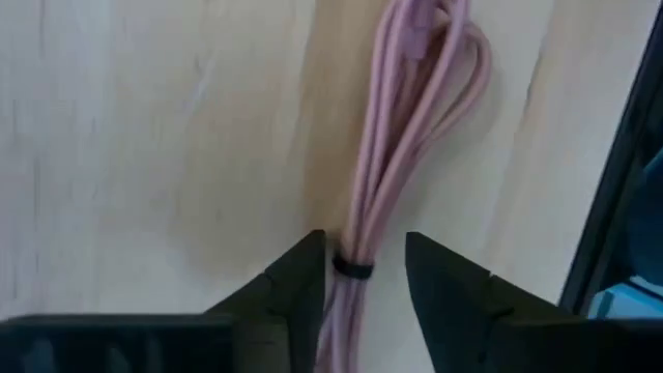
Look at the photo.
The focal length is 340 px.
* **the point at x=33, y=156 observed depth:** 0.08 meters
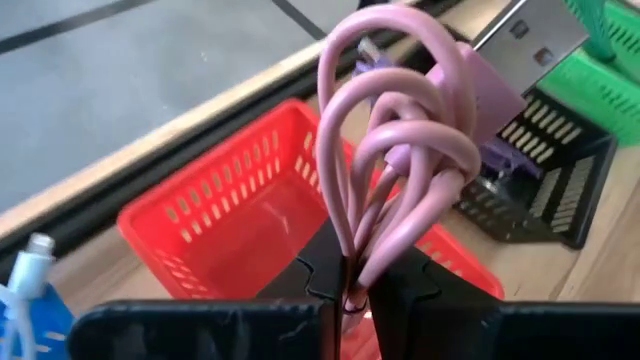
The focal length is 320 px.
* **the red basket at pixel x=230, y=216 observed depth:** 0.20 meters
